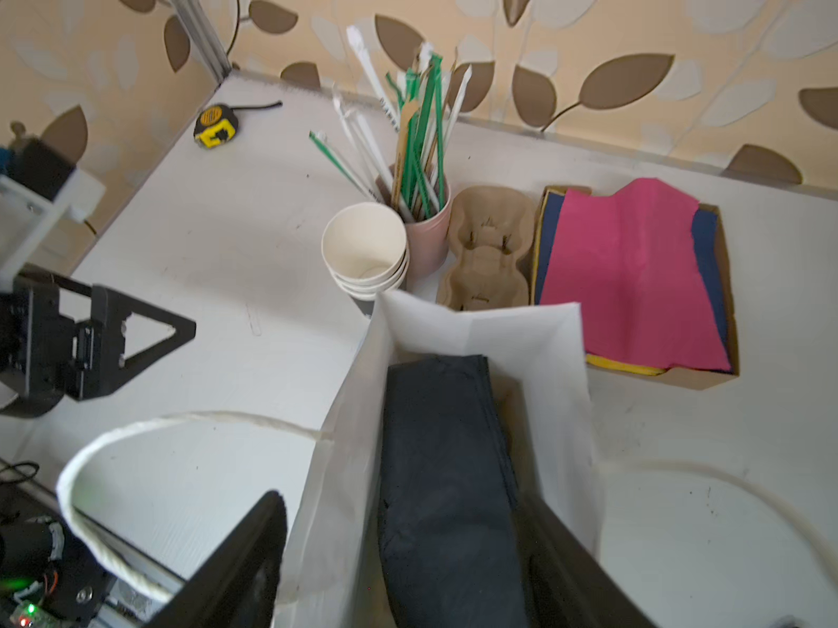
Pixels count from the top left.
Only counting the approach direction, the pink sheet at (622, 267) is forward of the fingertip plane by 340 millimeters.
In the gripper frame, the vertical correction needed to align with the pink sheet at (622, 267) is 57 millimeters down.
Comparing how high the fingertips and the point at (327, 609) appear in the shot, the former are higher.
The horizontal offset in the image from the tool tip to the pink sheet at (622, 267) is 265 millimeters right.
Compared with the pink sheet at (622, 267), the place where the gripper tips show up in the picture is lower.
